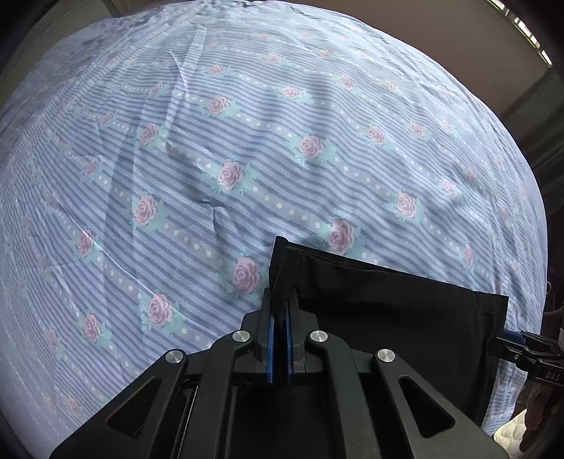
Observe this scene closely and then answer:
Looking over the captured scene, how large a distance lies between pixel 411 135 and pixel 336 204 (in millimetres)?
123

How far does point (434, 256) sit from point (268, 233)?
134 millimetres

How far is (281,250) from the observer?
131mm

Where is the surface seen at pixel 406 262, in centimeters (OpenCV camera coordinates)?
(9.5, 1.7, 13.9)

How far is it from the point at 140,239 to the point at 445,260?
0.782 ft

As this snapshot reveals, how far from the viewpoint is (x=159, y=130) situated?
5.93 inches

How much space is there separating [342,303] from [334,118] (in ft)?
0.486

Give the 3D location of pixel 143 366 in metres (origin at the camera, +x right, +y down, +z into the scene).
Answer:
(-0.095, 0.089, 0.112)

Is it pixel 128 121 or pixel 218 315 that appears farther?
pixel 128 121

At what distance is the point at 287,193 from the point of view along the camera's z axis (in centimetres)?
14.4

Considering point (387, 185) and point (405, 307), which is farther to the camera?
point (387, 185)

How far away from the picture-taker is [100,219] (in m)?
0.131

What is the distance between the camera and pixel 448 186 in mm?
157

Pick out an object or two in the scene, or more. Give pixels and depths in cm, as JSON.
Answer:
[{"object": "flowered bed sheet", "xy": [246, 141], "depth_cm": 15.1}, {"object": "black pants", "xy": [394, 318], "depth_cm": 12.4}]

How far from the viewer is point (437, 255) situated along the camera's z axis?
0.466ft

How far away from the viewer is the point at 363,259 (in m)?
0.138

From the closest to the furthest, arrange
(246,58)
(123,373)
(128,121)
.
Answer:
(123,373), (128,121), (246,58)

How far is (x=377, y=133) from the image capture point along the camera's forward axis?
0.529 feet
